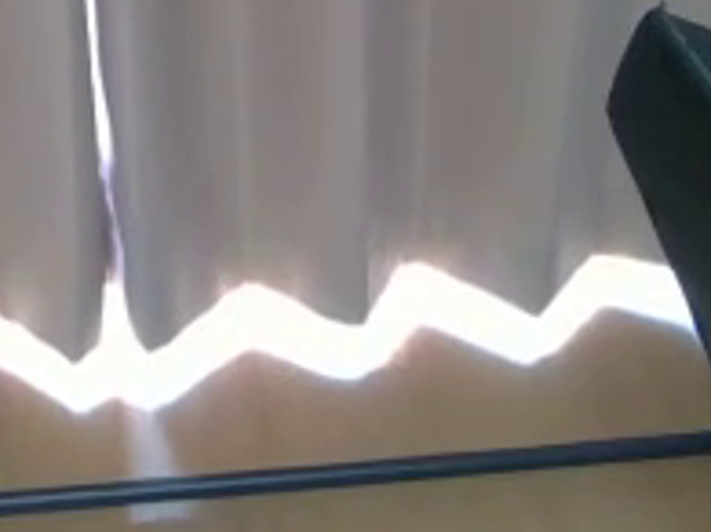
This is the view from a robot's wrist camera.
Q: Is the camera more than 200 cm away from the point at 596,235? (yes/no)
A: No.
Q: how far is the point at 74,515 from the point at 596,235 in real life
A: 52.0 cm.
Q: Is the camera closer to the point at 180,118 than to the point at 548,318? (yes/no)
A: Yes.
